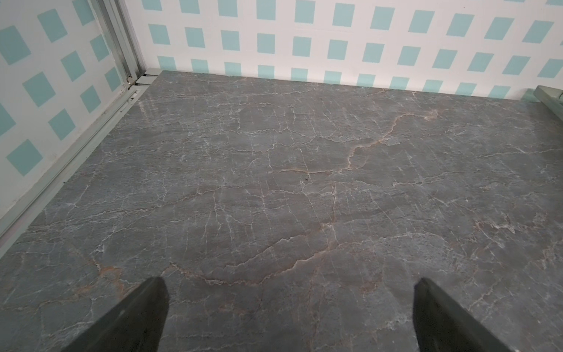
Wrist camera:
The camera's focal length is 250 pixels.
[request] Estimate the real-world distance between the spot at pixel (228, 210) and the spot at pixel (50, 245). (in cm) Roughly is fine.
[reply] around 14cm
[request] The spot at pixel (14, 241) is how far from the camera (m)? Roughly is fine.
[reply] around 0.22m
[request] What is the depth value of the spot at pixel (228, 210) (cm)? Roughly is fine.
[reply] around 24cm
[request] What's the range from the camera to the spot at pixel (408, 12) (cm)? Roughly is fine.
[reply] around 35cm
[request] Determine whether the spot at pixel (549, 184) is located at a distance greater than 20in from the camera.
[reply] no
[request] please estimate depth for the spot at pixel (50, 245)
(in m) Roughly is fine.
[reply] around 0.22m
